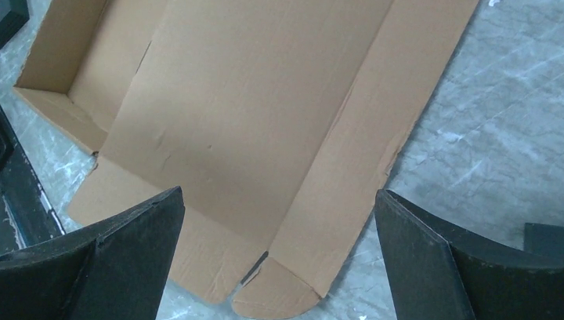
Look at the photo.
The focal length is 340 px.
How far back from the lens is the spot at pixel 201,258? (Unit: cm) Roughly is fine. Answer: 29 cm
How far back from the lens is the spot at pixel 63,14? (Unit: cm) Roughly is fine. Answer: 41 cm
How far back from the lens is the spot at pixel 262,142? (Unit: cm) Roughly is fine. Answer: 29 cm
How far back from the lens is the spot at pixel 257,84? (Unit: cm) Roughly is fine. Answer: 29 cm
How far back from the lens is the spot at pixel 301,147? (Unit: cm) Roughly is fine. Answer: 29 cm
How far back from the lens is the spot at pixel 160,286? (Unit: cm) Roughly is fine. Answer: 13 cm
